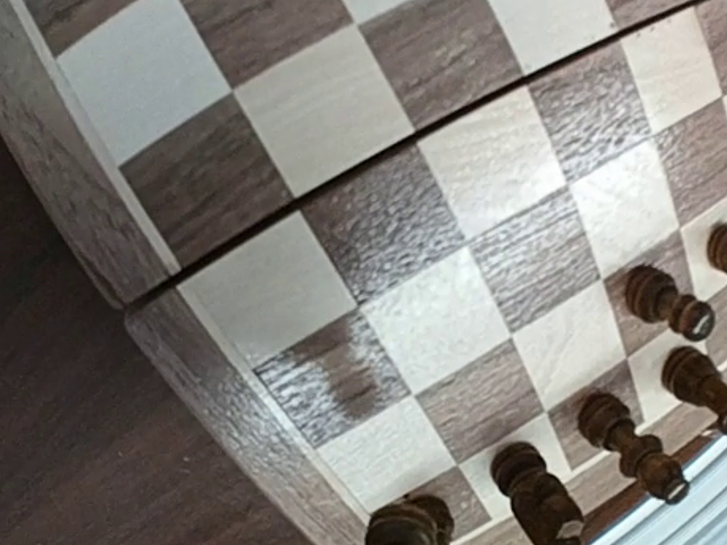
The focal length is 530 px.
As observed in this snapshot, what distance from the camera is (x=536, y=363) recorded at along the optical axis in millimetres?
142

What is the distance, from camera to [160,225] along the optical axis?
11.5 cm

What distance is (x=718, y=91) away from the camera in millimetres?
126

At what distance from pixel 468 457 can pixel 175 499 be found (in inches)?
3.96

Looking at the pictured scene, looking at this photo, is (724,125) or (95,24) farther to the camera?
(724,125)

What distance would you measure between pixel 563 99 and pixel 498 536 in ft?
0.452

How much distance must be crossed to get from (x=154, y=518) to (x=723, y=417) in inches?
7.43

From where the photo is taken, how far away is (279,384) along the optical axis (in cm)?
13.0

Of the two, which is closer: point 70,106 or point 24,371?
point 70,106

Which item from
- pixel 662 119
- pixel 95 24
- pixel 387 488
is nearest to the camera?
pixel 95 24

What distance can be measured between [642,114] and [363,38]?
0.076 meters

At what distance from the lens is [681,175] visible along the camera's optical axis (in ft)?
0.433

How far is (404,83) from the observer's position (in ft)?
0.374

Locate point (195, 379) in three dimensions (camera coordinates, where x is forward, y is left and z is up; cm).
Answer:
(12.6, 4.2, -2.6)

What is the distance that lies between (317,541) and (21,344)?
0.110m

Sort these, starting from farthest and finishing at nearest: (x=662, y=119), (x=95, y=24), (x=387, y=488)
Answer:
(x=387, y=488) → (x=662, y=119) → (x=95, y=24)

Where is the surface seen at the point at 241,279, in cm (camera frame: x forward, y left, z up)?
(12.1, 2.8, -0.2)

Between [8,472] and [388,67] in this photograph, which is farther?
[8,472]

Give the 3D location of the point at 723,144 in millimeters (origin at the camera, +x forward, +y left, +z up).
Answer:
(131, -107, 39)

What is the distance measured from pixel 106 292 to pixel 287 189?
5.0 cm

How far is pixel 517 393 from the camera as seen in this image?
0.144 m

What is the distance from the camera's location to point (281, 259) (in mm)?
121

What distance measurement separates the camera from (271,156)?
11.4cm
